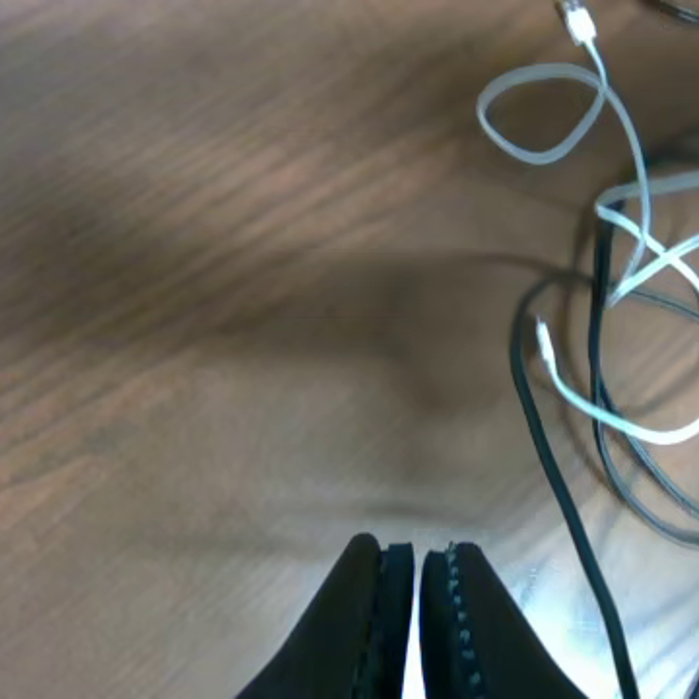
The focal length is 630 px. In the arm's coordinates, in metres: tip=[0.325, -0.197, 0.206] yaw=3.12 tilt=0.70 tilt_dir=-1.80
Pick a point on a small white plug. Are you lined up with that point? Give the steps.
Small white plug: at (581, 37)
Spot straight below the gripper: (409, 573)
Offset right in the image ≈ 0.133 m
Offset up in the image ≈ 0.278 m
Image right, in the arm's axes = (cos(yaw), sin(yaw)) = (cos(3.12), sin(3.12)) = (-1.000, 0.022)
Image up, in the arm's axes = (-sin(yaw), cos(yaw)) = (-0.022, -1.000)
Move = offset right * image right + offset up * image up = 0.133 * (-1.000, 0.022) + 0.278 * (-0.022, -1.000) = (-0.139, -0.275) m
New position = tip + move = (0.325, -0.197) + (-0.139, -0.275) = (0.186, -0.472) m
Length of the move = sqrt((-0.139)^2 + (-0.275)^2) = 0.308 m
Lined up (within 0.02 m)? 0.308 >= 0.02, so no
